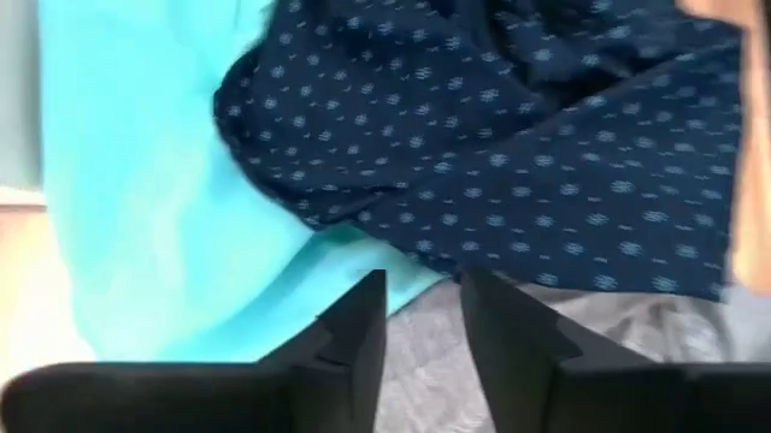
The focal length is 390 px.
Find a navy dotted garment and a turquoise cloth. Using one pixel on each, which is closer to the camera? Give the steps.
Navy dotted garment: at (507, 131), depth ≈ 15.5 cm
Turquoise cloth: at (205, 274), depth ≈ 17.6 cm
Depths: 15.5 < 17.6
Answer: navy dotted garment
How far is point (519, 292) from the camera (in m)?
0.09
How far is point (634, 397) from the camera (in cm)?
4.3
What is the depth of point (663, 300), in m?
0.16
